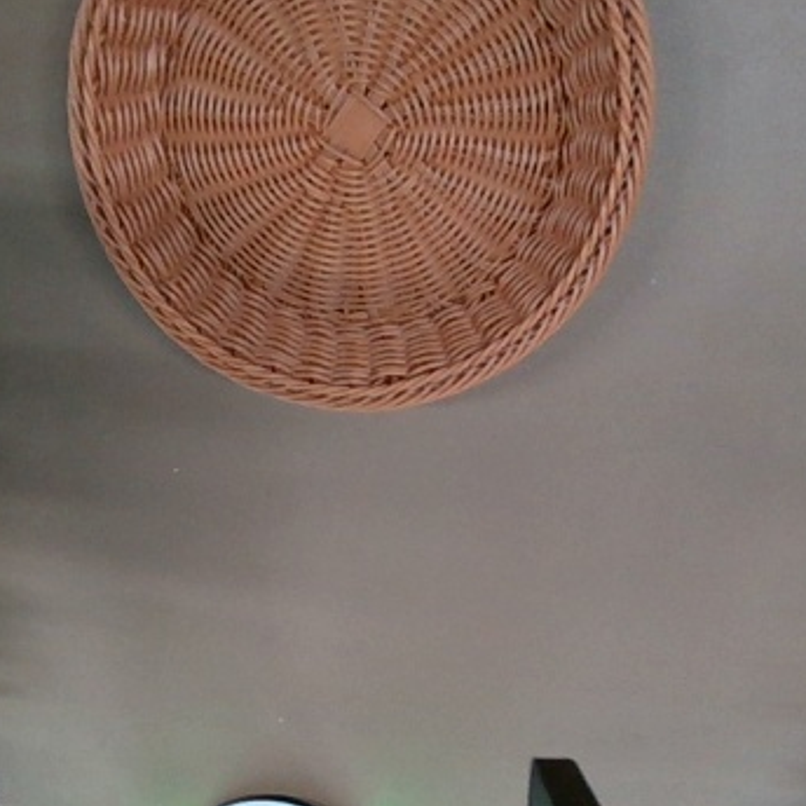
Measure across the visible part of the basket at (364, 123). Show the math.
Actual size ~ 29.0 cm
Edge pixels: (76, 158), (645, 158)
Size in the image = 645 - 76 = 569 px
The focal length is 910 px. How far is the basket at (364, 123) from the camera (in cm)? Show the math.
Distance from the camera = focal length * actual size / size in the image = 910 * 29.0 / 569 = 46.4 cm
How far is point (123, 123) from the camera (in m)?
0.48
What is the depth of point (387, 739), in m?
0.69
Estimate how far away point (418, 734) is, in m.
0.68
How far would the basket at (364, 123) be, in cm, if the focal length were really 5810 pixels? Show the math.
Distance from the camera = focal length * actual size / size in the image = 5810 * 29.0 / 569 = 296.1 cm
